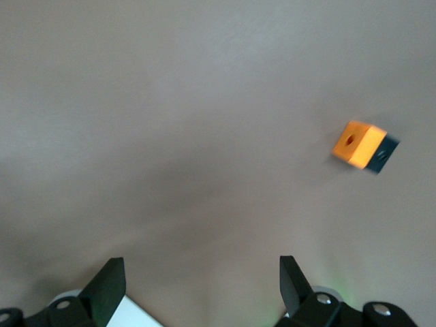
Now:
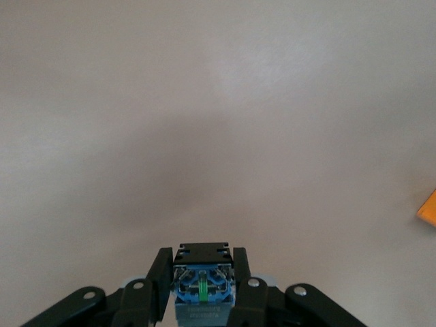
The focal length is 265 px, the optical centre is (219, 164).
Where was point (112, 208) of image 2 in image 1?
[67, 167]
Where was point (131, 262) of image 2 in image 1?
[91, 214]
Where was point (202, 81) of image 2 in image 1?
[127, 46]
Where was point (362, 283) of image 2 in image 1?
[295, 216]
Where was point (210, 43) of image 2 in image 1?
[129, 10]
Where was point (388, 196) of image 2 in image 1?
[306, 135]
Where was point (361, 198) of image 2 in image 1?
[282, 139]
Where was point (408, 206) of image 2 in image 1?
[325, 142]
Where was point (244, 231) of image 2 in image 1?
[184, 177]
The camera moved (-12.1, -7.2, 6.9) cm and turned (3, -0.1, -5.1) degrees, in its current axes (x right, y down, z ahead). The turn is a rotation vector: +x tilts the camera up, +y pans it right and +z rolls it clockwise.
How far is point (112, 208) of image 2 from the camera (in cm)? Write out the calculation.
In image 1: (67, 167)
Lens distortion: small
Without the rotation = (67, 167) rotated by (-3, 0.1, 5.1) degrees = (67, 167)
Disparity in x = 67 − 112 = -45 px
Pixels from centre = 67 − 219 = -152 px
Depth = (focal length × move right − pixels from centre × move ahead) ÷ disparity = (265 × (-12.1) − (-152) × 6.9) ÷ (-45) = (-3206.5 − (-1048.8)) ÷ (-45) = -2157.7 ÷ (-45) = 47.9 cm
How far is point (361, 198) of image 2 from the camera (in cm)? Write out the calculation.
In image 1: (282, 139)
Lens distortion: small
Without the rotation = (282, 139) rotated by (-3, 0.1, 5.1) degrees = (284, 159)
Disparity in x = 284 − 361 = -77 px
Pixels from centre = 284 − 219 = 65 px
Depth = (focal length × move right − pixels from centre × move ahead) ÷ disparity = (265 × (-12.1) − 65 × 6.9) ÷ (-77) = (-3206.5 − 448.5) ÷ (-77) = -3655 ÷ (-77) = 47.5 cm
